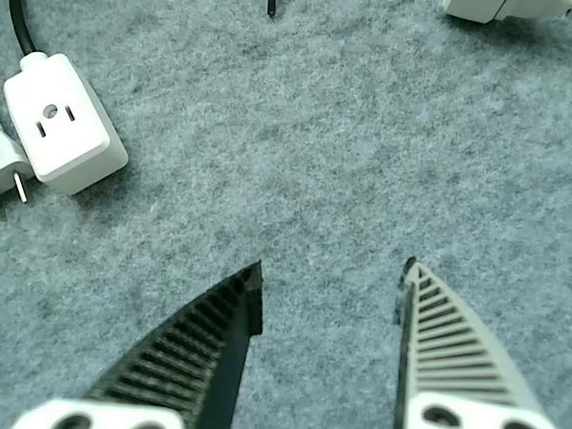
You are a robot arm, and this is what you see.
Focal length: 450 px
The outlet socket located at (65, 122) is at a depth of 0.166 meters.
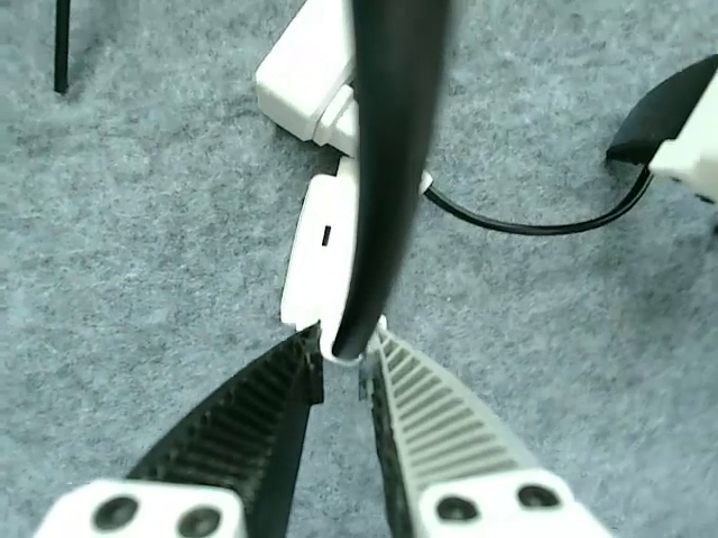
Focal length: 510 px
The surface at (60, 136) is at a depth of 0.160 meters.
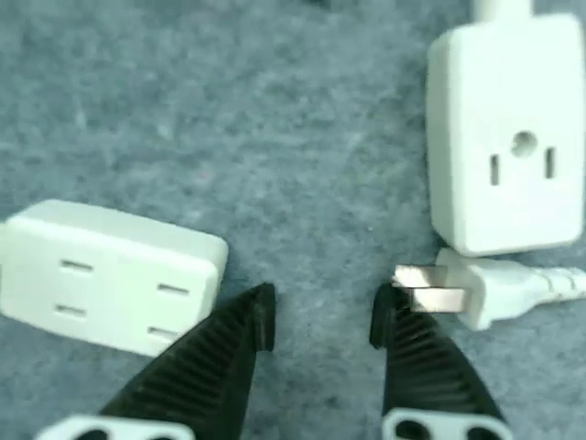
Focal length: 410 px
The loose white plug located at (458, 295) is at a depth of 0.121 meters.
